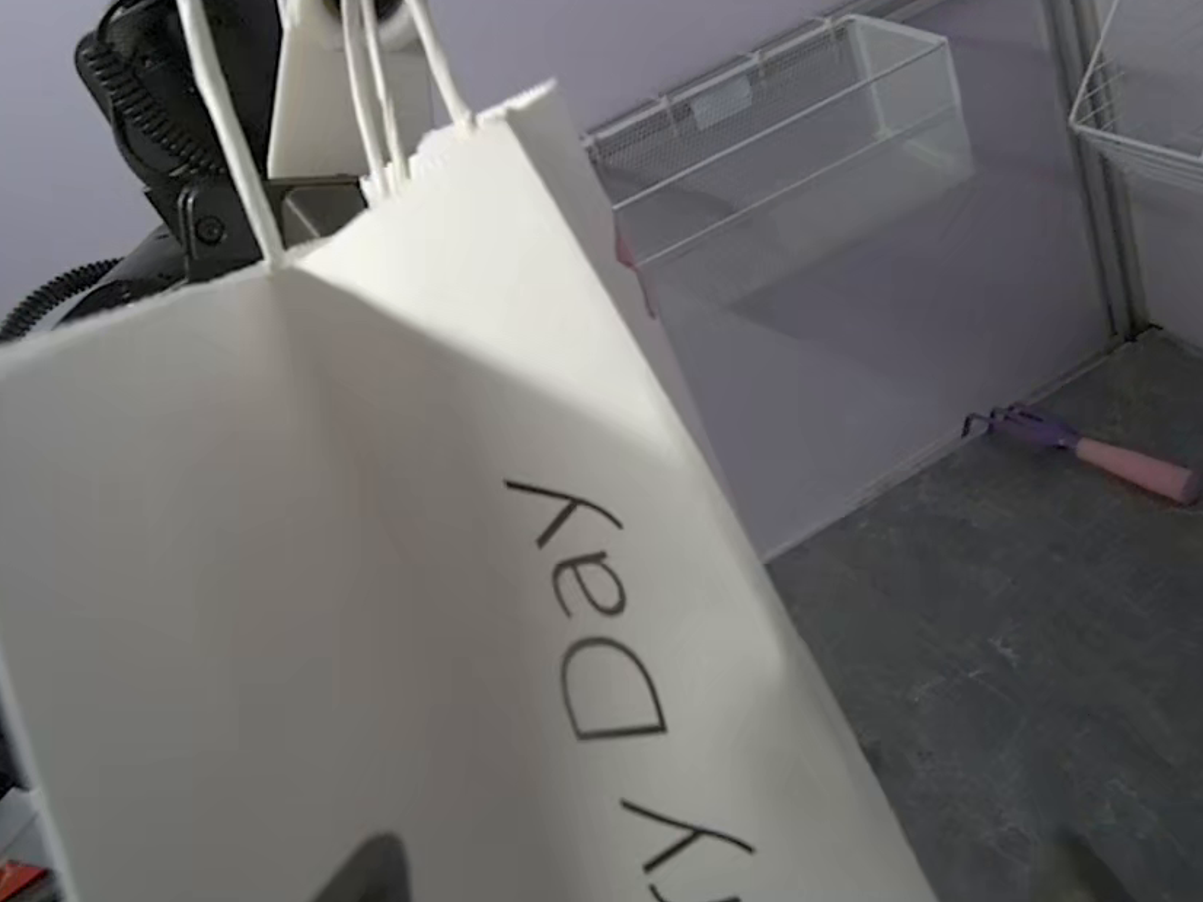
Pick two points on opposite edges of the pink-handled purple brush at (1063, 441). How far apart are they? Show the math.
Real size ≈ 20.0 cm
Edge pixels: (980, 413), (1201, 489)
Size in pixels = √((1201 - 980)² + (489 - 413)²) = 234 px
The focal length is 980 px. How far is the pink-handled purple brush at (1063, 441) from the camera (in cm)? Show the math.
Depth = focal length · real size / size in pixels = 980 · 20.0 / 234 = 83.8 cm
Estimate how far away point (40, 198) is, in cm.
67.6
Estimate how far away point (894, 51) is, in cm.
72.9
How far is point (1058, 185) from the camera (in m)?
0.925
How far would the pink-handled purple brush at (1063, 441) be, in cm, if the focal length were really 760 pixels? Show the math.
Depth = focal length · real size / size in pixels = 760 · 20.0 / 234 = 65.0 cm
